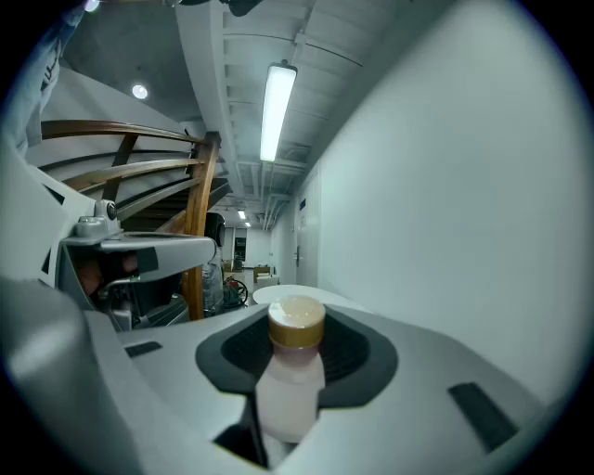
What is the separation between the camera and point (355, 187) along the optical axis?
29.18 inches

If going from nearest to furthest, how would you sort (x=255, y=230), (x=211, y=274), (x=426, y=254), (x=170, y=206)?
(x=426, y=254)
(x=170, y=206)
(x=211, y=274)
(x=255, y=230)

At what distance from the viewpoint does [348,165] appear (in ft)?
2.582

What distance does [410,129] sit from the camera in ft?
1.215

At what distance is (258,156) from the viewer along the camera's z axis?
60.56 inches

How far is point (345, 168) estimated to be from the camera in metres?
0.817

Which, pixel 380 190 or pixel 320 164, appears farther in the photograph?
pixel 320 164

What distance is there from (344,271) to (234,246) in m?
3.306

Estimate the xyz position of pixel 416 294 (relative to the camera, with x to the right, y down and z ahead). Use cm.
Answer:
(40.8, 20.2, 38.0)

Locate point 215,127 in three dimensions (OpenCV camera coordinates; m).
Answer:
(-0.693, -0.915, 0.903)

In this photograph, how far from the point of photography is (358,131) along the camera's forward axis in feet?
2.176

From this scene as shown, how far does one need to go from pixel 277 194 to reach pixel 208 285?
1630 millimetres

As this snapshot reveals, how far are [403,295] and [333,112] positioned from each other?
4.336ft

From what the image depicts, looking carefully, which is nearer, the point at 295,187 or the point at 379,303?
the point at 379,303

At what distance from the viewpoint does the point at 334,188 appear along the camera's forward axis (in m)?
0.956

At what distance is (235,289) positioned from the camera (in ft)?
6.150

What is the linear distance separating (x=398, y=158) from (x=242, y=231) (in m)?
3.643
